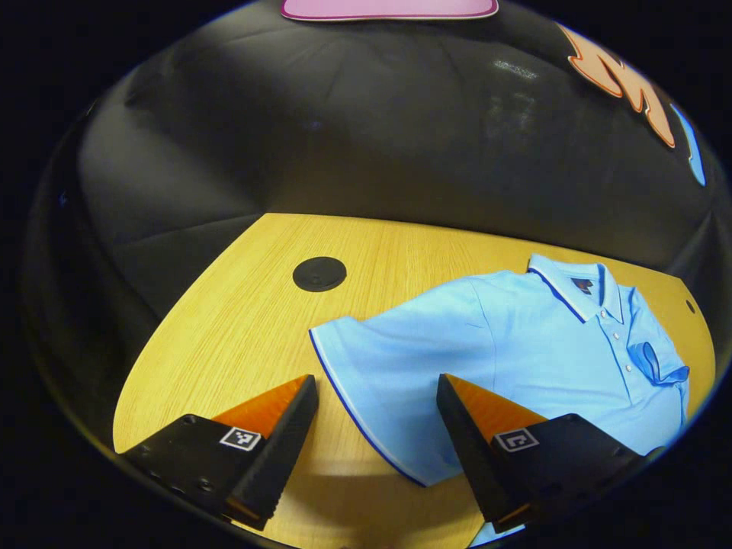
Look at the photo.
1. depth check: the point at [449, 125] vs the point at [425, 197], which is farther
the point at [425, 197]
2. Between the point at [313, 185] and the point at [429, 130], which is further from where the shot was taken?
the point at [313, 185]
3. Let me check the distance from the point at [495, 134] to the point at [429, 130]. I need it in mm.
76 mm
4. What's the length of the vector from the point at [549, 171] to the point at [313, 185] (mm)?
301 mm
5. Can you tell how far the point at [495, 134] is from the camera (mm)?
203 mm
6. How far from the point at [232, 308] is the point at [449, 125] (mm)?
303 mm
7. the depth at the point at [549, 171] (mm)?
211 mm
